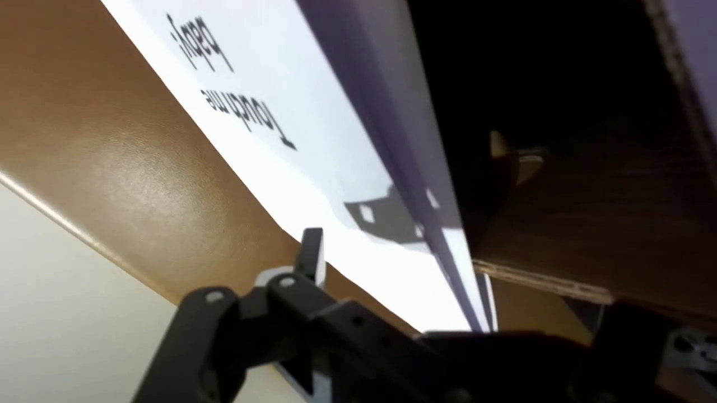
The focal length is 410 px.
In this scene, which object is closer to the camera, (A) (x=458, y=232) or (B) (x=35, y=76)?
(A) (x=458, y=232)

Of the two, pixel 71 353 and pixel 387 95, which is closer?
pixel 387 95

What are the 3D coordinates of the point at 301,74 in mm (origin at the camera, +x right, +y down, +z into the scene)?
(-17, -36, 115)

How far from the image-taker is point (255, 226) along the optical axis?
419mm

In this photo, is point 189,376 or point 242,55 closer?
point 189,376

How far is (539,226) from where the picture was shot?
0.467 feet

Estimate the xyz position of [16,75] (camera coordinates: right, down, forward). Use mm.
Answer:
(-281, -104, 336)

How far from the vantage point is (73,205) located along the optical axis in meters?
0.375

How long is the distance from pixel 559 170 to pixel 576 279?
65 millimetres

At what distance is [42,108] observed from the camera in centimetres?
34.6

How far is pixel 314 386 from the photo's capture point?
0.332ft

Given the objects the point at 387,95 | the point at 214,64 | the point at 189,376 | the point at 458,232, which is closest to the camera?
the point at 189,376

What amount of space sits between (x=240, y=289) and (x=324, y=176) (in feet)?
1.012

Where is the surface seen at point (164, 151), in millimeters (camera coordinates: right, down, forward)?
(-179, -46, 376)

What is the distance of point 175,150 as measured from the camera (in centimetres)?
37.8

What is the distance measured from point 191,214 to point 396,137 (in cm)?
33.5

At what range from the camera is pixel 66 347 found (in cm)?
82.6

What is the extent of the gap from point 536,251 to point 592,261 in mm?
20

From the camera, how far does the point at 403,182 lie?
0.121 metres

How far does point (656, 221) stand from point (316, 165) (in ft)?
0.366

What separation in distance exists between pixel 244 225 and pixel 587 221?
13.46 inches

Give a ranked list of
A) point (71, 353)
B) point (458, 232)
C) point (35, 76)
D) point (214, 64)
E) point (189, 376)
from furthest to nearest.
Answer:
point (71, 353)
point (35, 76)
point (214, 64)
point (458, 232)
point (189, 376)

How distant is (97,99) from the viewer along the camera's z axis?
0.352m
